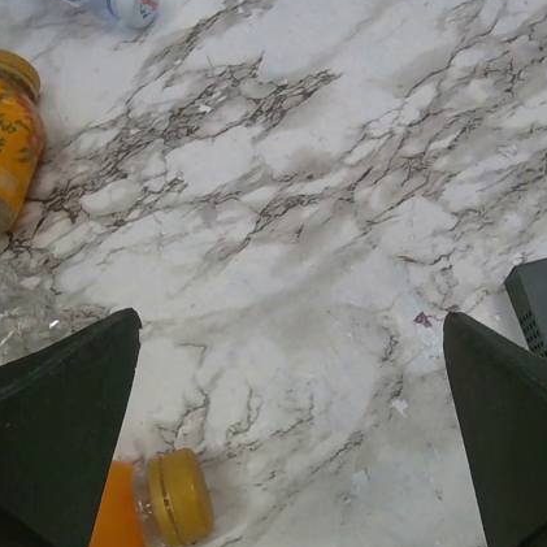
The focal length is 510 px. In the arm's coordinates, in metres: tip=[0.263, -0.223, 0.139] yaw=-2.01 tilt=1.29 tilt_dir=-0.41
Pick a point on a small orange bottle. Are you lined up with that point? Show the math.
Small orange bottle: at (155, 507)
Spot straight below the gripper: (326, 392)
Error right in the image ≈ -0.069 m
Error up in the image ≈ -0.052 m
Image right, in the arm's axes = (cos(yaw), sin(yaw)) = (cos(-2.01), sin(-2.01)) = (-0.425, -0.905)
Image up, in the arm's axes = (-sin(yaw), cos(yaw)) = (0.905, -0.425)
Move = error right × image right + error up × image up = -0.069 × (-0.425, -0.905) + (-0.052) × (0.905, -0.425) = (-0.018, 0.085) m
Target = tip + move = (0.263, -0.223) + (-0.018, 0.085) = (0.245, -0.138) m
Length of the move = √((-0.018)² + 0.085²) = 0.087 m
Lined up (within 0.02 m)? 0.087 ≥ 0.02, so no
